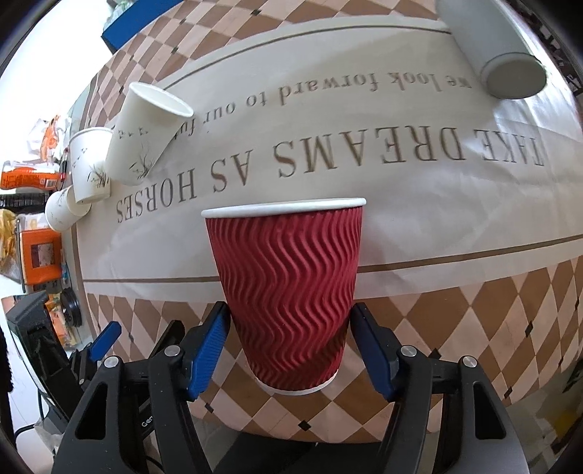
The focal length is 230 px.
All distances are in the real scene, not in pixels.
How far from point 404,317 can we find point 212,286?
0.165 metres

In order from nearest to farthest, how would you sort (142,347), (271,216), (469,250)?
1. (271,216)
2. (469,250)
3. (142,347)

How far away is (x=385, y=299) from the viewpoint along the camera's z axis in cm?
15.4

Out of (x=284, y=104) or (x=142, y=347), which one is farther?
(x=142, y=347)

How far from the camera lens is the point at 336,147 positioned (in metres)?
0.158

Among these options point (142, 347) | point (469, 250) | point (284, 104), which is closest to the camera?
point (469, 250)

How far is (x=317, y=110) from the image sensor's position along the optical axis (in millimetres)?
160

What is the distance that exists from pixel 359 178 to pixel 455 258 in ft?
0.318

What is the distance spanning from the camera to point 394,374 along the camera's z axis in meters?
0.062

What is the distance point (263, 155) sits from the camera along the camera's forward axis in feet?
0.568

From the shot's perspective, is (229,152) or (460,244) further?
(229,152)

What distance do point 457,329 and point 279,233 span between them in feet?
0.568

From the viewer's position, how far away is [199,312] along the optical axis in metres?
0.198

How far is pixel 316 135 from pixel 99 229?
1.065ft

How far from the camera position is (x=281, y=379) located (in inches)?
3.85

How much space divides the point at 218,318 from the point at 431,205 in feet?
0.516

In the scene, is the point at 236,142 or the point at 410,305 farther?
the point at 236,142

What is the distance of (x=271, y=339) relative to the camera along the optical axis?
0.298 feet

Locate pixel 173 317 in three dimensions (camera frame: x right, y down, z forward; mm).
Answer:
(-128, 86, 209)

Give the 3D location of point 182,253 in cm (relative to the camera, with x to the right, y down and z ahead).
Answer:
(-10.6, 1.5, 20.0)

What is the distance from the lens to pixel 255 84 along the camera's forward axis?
0.172 meters

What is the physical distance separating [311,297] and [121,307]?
0.302 m

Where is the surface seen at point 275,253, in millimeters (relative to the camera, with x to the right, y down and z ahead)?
(-5, 6, 80)
